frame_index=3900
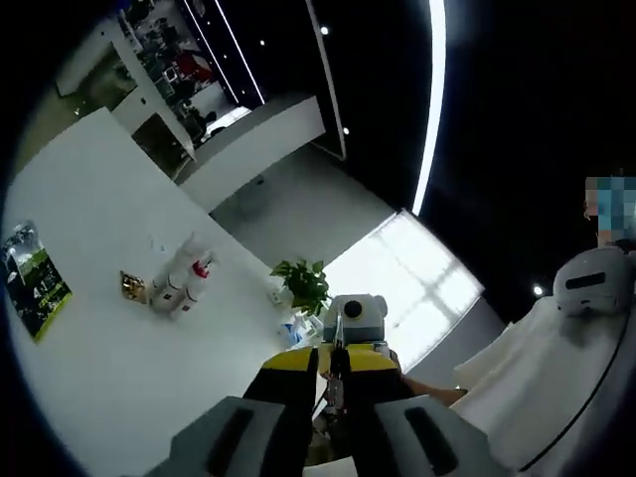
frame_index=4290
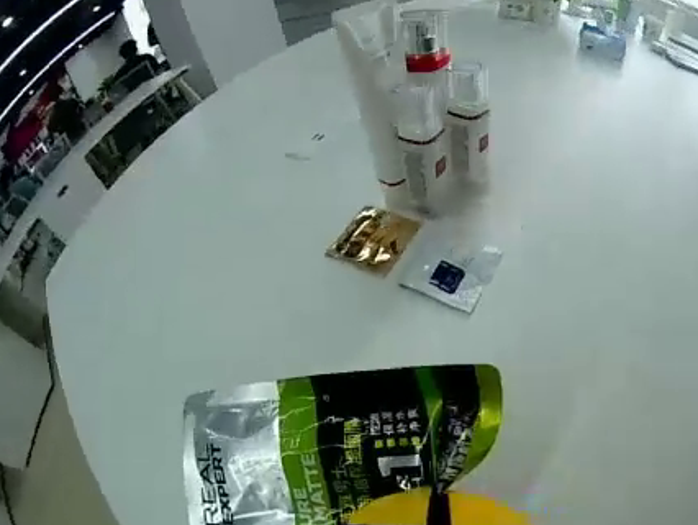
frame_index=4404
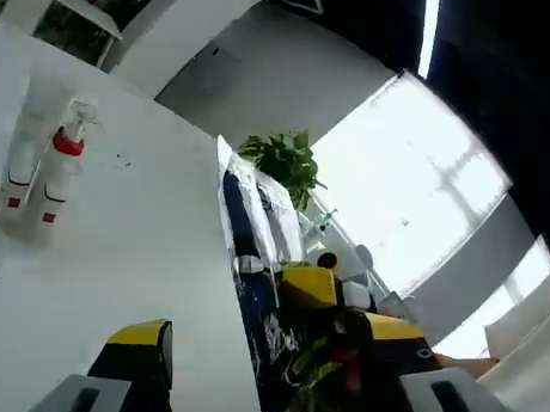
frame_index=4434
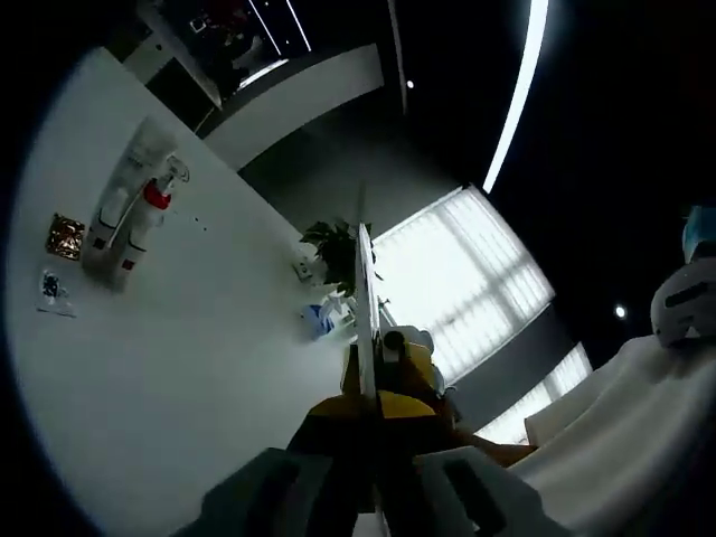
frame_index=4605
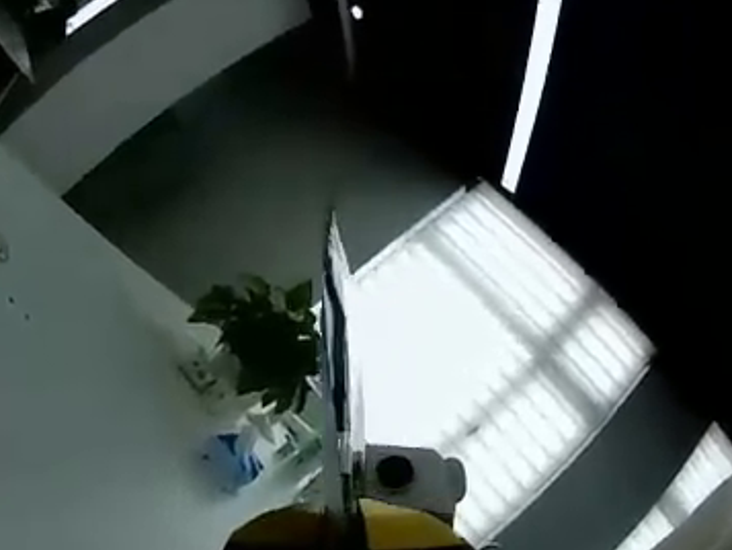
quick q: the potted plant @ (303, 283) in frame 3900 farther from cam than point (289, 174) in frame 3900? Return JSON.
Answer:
{"value": false}
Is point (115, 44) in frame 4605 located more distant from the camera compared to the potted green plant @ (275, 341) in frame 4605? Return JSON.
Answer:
{"value": true}
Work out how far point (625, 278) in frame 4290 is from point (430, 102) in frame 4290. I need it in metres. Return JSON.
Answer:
{"value_m": 0.20}
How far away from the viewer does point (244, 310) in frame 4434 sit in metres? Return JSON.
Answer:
{"value_m": 0.46}
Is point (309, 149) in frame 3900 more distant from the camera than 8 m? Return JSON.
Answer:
{"value": false}
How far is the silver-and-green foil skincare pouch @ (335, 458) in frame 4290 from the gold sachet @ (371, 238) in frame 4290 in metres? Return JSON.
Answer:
{"value_m": 0.21}
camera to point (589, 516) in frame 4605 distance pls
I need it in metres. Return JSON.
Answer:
{"value_m": 1.97}
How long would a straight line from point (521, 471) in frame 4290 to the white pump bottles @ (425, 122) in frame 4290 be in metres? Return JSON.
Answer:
{"value_m": 0.24}
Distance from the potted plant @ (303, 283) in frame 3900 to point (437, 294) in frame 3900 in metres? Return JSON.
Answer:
{"value_m": 2.01}
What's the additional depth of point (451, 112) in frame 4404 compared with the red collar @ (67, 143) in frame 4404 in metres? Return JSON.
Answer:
{"value_m": 1.84}
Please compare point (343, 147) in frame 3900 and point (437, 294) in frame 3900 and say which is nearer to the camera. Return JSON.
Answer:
{"value": "point (437, 294) in frame 3900"}
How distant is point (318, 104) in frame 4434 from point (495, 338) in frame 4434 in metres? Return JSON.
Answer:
{"value_m": 3.22}
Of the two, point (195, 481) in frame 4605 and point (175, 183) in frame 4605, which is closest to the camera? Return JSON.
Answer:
{"value": "point (195, 481) in frame 4605"}
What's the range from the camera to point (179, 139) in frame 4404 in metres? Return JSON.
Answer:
{"value_m": 0.93}
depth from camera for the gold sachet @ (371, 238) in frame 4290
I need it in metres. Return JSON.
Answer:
{"value_m": 0.30}
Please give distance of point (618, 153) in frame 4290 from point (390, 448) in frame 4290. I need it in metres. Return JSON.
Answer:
{"value_m": 0.40}
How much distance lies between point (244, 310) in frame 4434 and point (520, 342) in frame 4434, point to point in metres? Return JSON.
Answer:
{"value_m": 2.57}
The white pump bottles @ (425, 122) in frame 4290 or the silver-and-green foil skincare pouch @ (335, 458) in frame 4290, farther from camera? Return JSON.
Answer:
{"value": "white pump bottles"}
